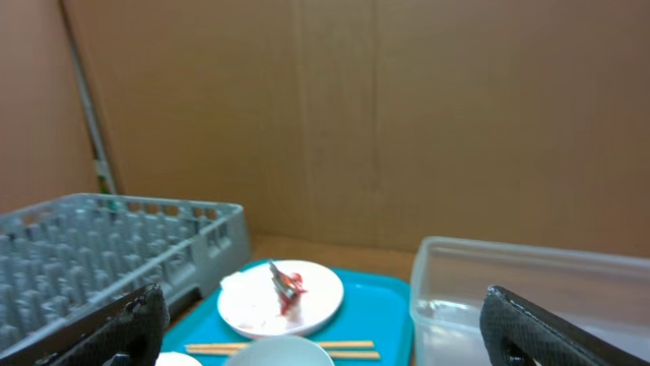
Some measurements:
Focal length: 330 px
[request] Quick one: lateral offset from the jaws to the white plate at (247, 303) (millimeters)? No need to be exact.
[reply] Left 115 millimeters
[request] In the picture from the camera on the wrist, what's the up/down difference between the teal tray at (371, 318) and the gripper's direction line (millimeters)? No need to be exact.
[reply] Down 295 millimeters
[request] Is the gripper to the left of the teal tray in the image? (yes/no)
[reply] Yes
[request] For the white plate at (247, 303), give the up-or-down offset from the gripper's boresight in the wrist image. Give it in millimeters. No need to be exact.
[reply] Down 302 millimeters
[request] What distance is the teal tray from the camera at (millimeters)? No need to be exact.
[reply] 461 millimeters
